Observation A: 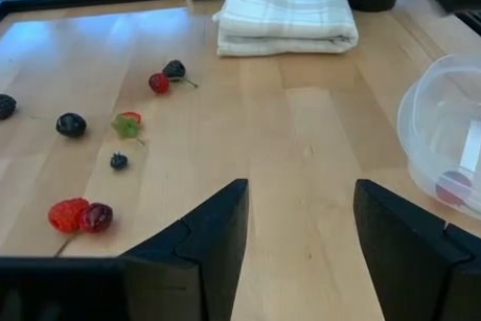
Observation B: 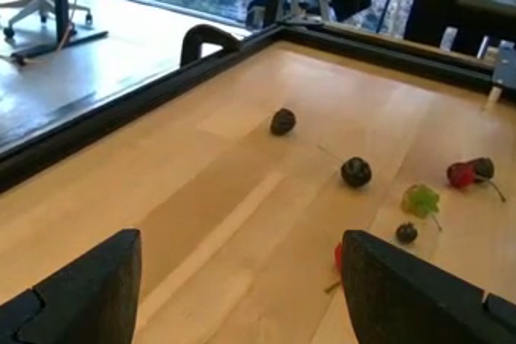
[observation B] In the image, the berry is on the right.
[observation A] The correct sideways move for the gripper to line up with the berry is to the left.
